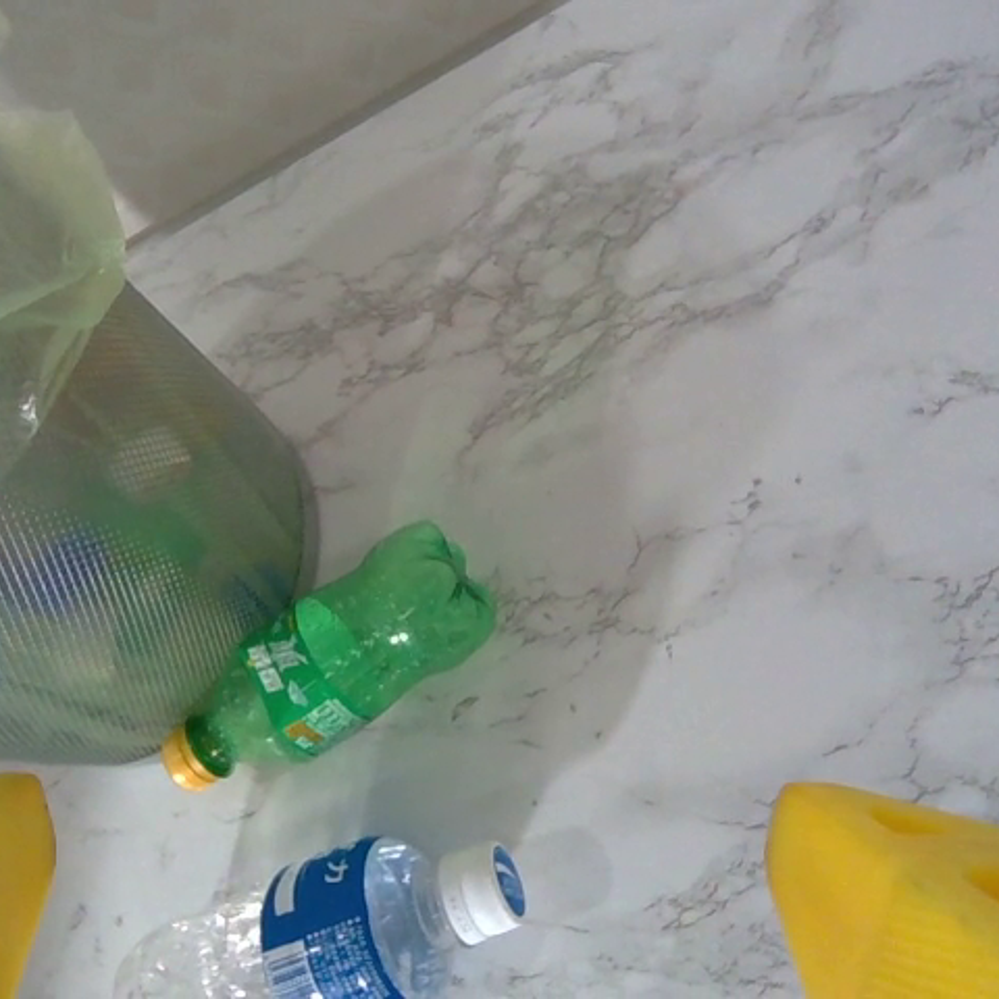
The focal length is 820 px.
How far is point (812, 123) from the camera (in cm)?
39.5
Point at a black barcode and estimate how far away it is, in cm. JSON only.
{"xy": [288, 968], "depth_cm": 28.5}
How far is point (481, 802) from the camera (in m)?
0.341
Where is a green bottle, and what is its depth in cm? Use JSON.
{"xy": [306, 681], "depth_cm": 33.1}
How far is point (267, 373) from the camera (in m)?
0.491
